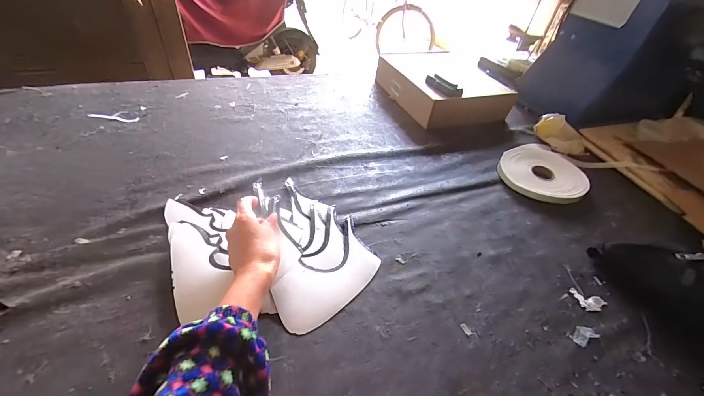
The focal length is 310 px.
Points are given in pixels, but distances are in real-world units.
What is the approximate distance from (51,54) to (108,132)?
1.401 m

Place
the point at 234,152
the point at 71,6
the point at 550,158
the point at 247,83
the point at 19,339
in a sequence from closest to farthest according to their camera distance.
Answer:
the point at 19,339 → the point at 234,152 → the point at 550,158 → the point at 247,83 → the point at 71,6

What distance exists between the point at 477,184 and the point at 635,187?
1.231ft

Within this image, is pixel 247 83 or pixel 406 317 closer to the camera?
pixel 406 317

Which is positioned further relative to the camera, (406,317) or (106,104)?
(106,104)

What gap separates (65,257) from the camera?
0.419 meters

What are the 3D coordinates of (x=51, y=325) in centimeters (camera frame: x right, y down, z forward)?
(-34.7, 14.7, 35.5)

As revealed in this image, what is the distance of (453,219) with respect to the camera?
1.842 feet

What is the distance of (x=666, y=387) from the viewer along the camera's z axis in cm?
37.5

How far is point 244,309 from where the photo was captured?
0.277 meters

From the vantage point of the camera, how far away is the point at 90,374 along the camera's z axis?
1.068 ft

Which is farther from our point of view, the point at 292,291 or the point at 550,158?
the point at 550,158

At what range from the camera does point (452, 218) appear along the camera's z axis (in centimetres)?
56.1

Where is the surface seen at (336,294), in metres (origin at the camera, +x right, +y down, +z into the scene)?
(-0.022, 0.131, 0.419)

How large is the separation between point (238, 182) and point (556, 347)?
0.546 m

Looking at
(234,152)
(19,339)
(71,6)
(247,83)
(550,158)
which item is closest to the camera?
(19,339)

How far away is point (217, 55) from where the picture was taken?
230.7 centimetres

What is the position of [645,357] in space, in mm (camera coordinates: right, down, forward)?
(378, 206, 397)

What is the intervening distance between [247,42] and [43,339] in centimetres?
243.8

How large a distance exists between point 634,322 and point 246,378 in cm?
51.8

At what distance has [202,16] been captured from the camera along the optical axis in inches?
79.62

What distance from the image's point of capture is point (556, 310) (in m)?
0.437

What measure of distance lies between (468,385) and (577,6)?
108.1 centimetres
